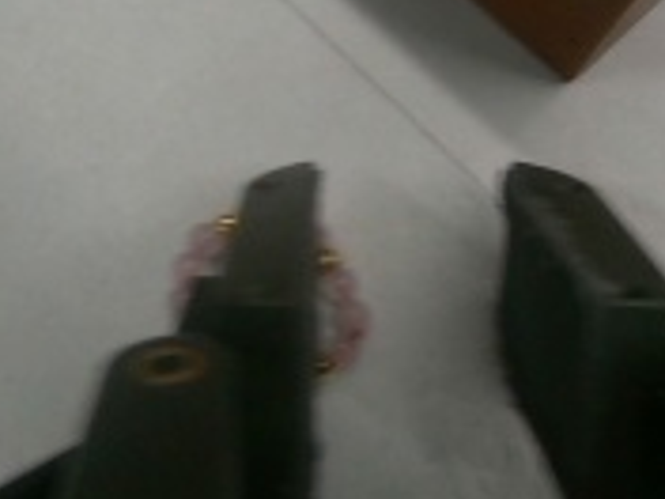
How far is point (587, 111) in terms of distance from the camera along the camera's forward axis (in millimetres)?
116

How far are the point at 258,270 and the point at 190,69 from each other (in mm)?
52

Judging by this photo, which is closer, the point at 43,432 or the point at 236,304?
the point at 236,304

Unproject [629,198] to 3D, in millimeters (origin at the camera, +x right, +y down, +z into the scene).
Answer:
(41, -7, 114)

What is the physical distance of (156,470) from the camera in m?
0.058

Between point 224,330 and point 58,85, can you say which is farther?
point 58,85

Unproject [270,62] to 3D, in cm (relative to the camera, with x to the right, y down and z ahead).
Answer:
(-0.9, -2.7, 11.7)

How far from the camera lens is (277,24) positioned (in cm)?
11.8

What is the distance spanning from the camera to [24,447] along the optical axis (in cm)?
10.9

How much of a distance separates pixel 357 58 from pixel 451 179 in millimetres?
22

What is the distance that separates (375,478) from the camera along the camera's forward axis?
10.8 cm

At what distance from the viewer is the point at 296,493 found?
0.074 metres

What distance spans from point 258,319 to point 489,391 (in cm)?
4.9

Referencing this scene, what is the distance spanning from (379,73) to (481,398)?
1.86 inches

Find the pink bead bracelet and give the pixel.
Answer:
(341, 304)

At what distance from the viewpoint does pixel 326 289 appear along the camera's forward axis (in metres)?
0.111

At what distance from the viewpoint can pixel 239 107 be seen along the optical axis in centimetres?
11.6
